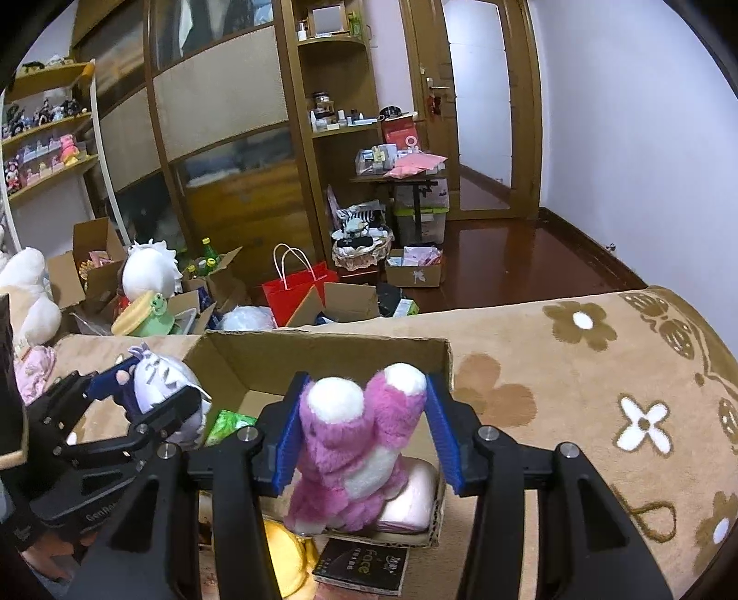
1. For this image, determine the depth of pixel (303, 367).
About 26.3 cm from the camera.
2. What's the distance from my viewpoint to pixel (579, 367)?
About 26.7 cm from the camera.
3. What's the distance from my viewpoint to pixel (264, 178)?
It's roughly 116.3 cm from the lens.
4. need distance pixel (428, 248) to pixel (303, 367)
It comes to 108.6 cm.
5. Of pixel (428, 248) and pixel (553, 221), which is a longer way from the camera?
pixel (553, 221)
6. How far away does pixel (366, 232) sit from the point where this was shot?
Estimated at 120.9 cm.
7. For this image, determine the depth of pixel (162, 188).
About 110.7 cm from the camera.
